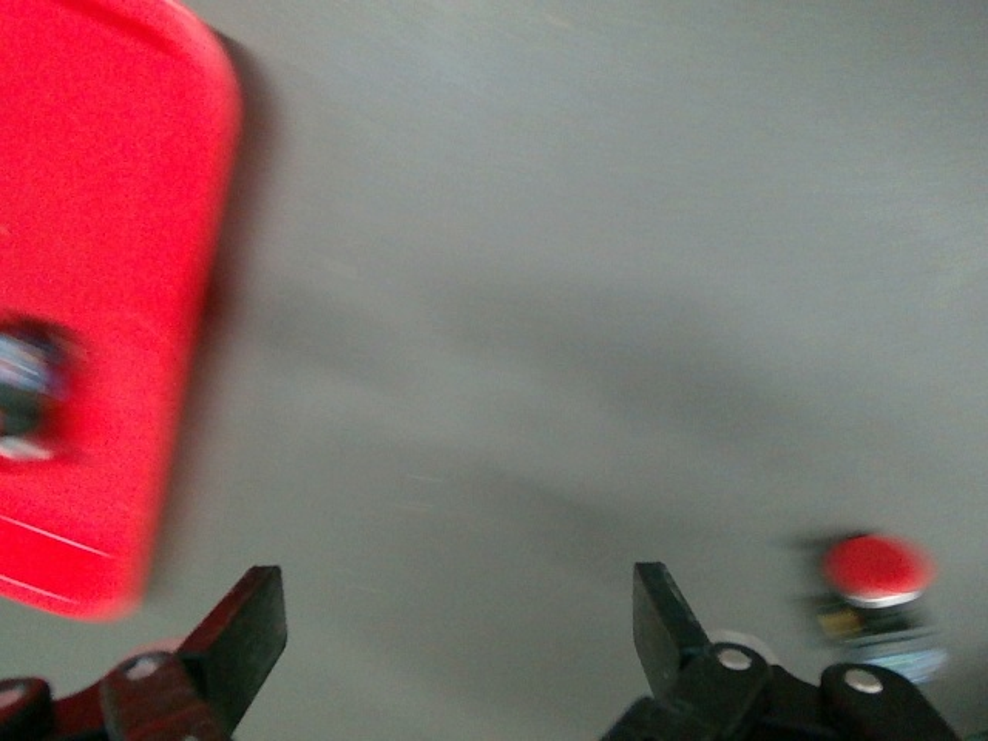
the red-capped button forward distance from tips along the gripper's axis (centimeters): 12
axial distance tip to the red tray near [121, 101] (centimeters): 12
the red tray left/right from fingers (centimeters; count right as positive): -16
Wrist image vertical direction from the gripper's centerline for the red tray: up
